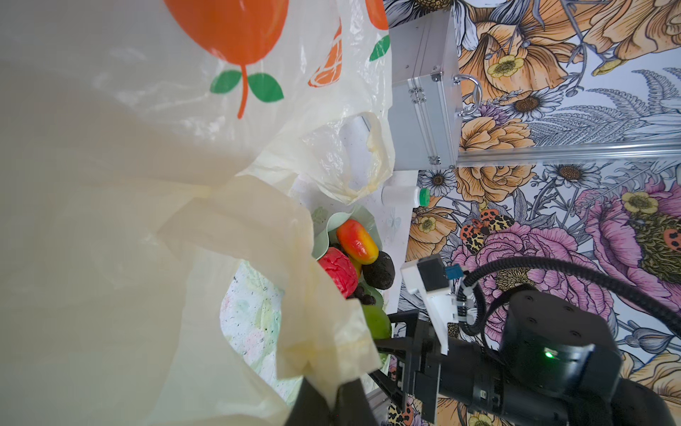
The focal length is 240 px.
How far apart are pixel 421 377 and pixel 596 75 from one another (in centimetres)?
70.4

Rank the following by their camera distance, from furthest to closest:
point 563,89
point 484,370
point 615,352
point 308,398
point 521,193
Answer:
1. point 521,193
2. point 563,89
3. point 484,370
4. point 615,352
5. point 308,398

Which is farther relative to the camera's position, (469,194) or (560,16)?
(469,194)

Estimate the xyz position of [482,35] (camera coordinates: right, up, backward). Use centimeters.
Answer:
(31.7, 33.2, -50.1)

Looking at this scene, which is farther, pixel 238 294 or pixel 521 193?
pixel 521 193

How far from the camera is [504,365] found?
229mm

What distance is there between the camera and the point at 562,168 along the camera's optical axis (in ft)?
2.401

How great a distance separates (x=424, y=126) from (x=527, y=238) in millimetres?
531

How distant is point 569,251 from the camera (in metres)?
0.660

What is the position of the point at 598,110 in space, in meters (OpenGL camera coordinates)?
(0.660, 0.218, -0.592)

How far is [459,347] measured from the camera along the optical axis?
255 millimetres

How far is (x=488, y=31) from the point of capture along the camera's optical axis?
49.1 centimetres

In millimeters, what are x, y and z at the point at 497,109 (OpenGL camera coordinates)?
(459, 248, -661)

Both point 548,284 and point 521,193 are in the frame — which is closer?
point 548,284

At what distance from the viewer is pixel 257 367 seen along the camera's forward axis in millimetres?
302

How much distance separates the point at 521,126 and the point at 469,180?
0.716 feet

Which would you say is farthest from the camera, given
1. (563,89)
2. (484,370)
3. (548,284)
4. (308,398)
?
(548,284)

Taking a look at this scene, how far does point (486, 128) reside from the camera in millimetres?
738

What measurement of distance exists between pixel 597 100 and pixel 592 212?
28.2 cm

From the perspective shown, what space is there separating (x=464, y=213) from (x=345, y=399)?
0.892 meters

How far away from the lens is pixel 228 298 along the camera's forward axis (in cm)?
26.5

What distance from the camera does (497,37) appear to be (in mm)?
498

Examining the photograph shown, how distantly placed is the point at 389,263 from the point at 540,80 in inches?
21.83
